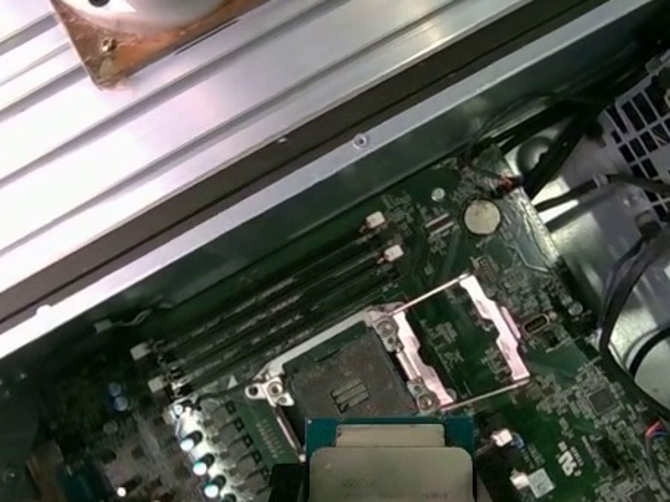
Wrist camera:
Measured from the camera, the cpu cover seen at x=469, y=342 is 33 centimeters away.
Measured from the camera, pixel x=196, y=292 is 33 centimeters away.
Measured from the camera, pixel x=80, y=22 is 36 centimeters away.
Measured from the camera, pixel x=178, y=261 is 19 centimeters away.
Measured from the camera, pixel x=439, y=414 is 32 centimeters away.
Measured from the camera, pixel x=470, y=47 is 19 centimeters away.
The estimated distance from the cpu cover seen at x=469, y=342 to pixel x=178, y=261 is 19 centimeters.
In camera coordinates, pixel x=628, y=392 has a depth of 32 centimeters.
